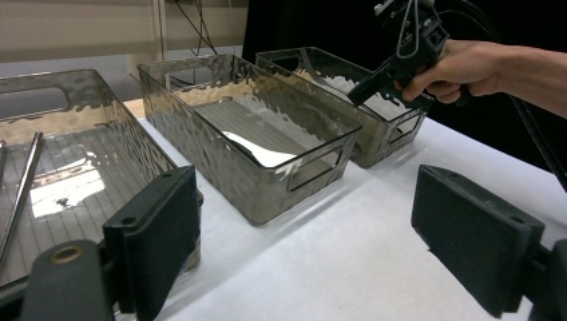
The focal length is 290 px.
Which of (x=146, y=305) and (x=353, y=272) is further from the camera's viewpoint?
(x=353, y=272)

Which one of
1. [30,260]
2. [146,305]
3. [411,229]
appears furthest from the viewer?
[411,229]

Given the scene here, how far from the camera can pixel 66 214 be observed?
0.26m

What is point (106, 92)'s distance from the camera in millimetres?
327

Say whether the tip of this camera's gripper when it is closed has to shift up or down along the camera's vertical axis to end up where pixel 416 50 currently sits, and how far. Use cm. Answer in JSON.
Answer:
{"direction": "up", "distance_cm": 13.3}

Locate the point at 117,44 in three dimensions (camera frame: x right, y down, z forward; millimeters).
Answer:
(-767, -535, 1328)

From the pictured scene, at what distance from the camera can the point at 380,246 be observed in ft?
0.97

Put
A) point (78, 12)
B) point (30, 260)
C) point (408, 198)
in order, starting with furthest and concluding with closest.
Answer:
point (78, 12) → point (408, 198) → point (30, 260)

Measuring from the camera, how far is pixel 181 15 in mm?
1452

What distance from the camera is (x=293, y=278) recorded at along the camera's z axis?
0.25m

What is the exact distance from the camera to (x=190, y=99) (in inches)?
17.95

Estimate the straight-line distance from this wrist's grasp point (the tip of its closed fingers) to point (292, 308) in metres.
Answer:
0.16

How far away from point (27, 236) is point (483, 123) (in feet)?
3.09

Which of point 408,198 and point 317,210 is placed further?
point 408,198

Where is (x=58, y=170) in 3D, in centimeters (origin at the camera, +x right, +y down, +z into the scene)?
(-23.8, 1.0, 30.4)

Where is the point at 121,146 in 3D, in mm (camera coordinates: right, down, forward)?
(-196, -17, 349)

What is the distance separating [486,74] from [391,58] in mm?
104

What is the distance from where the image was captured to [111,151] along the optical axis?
340 millimetres

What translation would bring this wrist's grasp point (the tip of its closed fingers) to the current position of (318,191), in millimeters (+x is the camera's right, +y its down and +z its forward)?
(33, 30, 233)

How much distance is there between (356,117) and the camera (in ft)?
1.25

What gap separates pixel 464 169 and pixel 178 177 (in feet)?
1.54

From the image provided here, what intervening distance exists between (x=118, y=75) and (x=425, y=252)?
156.3cm

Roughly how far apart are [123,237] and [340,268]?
237 millimetres

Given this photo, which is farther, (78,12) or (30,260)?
(78,12)

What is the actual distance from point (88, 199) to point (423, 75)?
391 mm

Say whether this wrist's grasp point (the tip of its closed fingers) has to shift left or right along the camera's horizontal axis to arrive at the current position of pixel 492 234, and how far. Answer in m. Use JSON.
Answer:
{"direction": "right", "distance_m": 0.039}

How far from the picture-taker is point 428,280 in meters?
0.27
